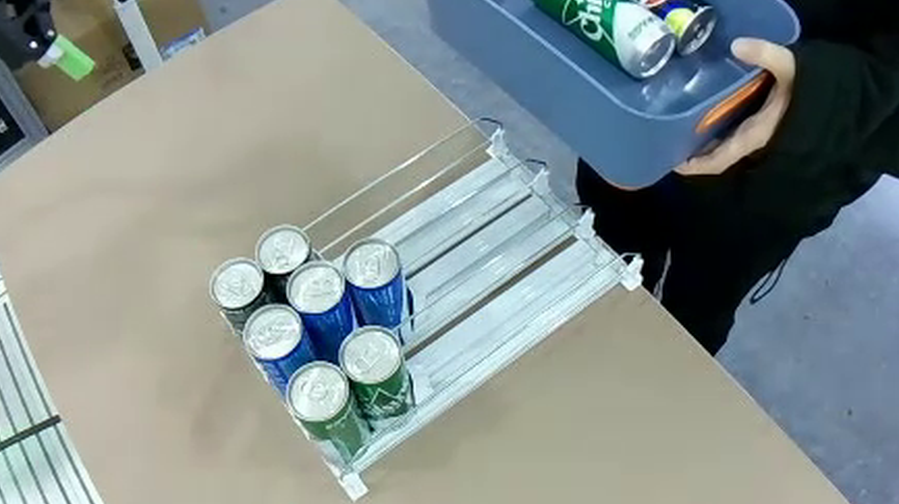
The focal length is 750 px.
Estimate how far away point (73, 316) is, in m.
0.785
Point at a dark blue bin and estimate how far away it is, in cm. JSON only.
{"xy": [628, 125], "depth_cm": 50.9}
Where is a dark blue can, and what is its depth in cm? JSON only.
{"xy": [314, 291], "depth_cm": 63.5}
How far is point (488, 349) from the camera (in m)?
0.760
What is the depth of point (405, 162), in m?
0.869
